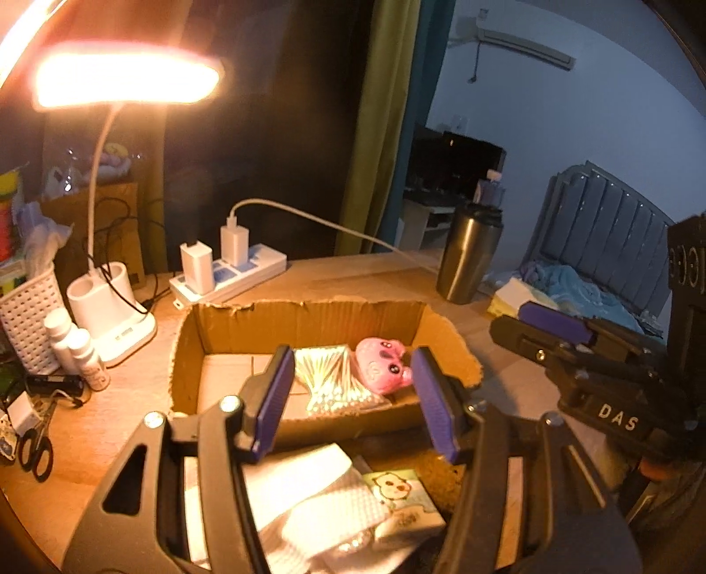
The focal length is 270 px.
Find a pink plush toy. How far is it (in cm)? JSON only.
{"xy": [383, 364], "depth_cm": 25.3}
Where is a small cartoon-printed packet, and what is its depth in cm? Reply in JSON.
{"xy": [404, 499], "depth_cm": 13.8}
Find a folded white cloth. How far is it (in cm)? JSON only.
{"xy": [327, 508], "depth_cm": 12.1}
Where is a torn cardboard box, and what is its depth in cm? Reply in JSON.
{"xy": [309, 316], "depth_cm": 27.1}
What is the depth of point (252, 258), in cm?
41.3
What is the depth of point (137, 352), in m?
0.23
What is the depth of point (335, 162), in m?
0.90
